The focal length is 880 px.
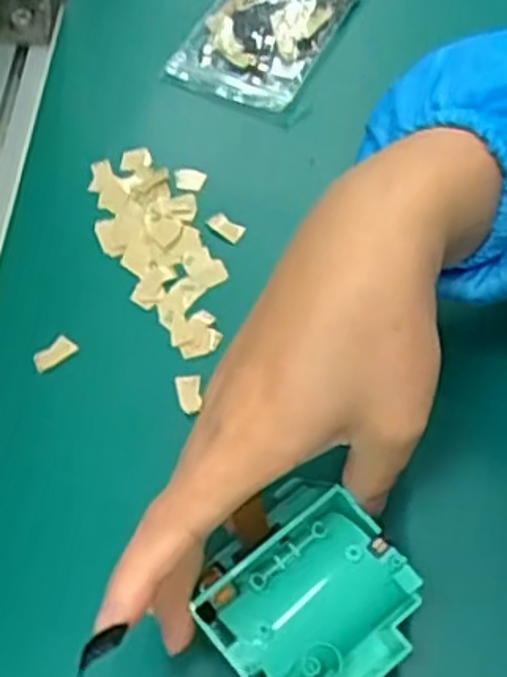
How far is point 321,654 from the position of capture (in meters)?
0.312

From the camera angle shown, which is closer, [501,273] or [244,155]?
[501,273]

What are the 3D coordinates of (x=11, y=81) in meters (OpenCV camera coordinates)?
(-0.140, -0.149, 0.523)

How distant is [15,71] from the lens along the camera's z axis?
0.526m

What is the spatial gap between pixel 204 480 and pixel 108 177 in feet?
0.784

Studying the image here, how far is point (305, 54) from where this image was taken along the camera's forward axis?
49.9 cm

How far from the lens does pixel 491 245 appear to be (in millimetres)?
333

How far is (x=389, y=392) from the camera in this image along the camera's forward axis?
286 mm

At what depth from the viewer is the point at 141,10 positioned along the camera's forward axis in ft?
1.823

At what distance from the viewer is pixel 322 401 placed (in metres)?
0.285

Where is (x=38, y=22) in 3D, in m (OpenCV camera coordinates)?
(-0.125, -0.183, 0.525)

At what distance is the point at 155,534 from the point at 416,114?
18.4 centimetres

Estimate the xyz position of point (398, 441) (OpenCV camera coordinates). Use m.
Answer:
(0.049, 0.034, 0.292)

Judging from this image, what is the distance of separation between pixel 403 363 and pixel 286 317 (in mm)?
41

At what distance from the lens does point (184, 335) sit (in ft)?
1.379

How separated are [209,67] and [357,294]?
0.886 feet

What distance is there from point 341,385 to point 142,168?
23.2cm

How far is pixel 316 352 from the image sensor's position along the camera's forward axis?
0.934ft

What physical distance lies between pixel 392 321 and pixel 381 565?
0.098 m

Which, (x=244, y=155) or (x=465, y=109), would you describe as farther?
(x=244, y=155)
